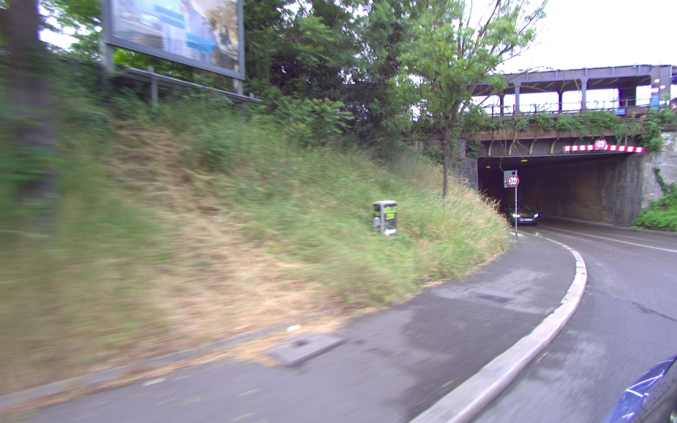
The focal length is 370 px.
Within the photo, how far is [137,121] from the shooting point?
798 centimetres

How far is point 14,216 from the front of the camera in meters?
3.71

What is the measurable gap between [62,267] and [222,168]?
4.70 m

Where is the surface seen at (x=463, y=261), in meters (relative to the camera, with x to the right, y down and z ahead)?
(2.42, 0.93, 7.23)

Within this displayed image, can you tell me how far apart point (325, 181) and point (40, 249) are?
6681 mm

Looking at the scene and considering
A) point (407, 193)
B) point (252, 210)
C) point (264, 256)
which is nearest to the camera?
point (264, 256)

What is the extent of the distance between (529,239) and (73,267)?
16.2 m

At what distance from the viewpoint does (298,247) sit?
5.67m

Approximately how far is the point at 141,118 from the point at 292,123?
4.17 metres

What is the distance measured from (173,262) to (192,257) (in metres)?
0.33

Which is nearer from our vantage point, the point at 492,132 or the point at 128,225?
the point at 128,225

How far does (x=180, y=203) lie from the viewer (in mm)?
6366

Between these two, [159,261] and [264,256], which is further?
[264,256]

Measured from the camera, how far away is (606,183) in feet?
79.1

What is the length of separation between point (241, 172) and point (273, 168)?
27.4 inches

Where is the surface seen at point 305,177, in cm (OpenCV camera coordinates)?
(-82, -81, 917)

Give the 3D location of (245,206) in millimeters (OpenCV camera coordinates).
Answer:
(-1631, -82, 6524)

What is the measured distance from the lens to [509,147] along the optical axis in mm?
22110

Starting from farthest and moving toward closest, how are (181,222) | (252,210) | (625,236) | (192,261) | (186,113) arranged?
1. (625,236)
2. (186,113)
3. (252,210)
4. (181,222)
5. (192,261)

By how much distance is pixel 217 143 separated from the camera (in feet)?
25.7

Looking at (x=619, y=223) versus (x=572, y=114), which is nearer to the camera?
(x=572, y=114)

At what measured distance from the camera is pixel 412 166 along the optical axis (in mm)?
15786

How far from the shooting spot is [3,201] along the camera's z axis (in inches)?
146
